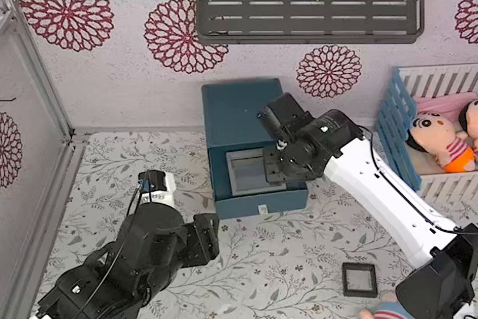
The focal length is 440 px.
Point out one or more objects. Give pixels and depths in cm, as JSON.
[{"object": "pink crib blanket", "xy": [454, 104], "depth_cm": 115.4}, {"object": "plush doll orange pants", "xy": [432, 135], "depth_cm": 105.1}]
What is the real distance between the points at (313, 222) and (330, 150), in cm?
49.8
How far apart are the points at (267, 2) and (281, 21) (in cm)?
6.0
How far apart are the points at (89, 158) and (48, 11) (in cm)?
37.9
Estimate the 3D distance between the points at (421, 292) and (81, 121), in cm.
104.7
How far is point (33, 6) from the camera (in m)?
0.995
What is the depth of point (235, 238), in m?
1.019
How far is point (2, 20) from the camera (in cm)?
93.9
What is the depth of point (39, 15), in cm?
100.8
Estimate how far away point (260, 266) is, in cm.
97.1
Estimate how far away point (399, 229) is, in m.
0.563
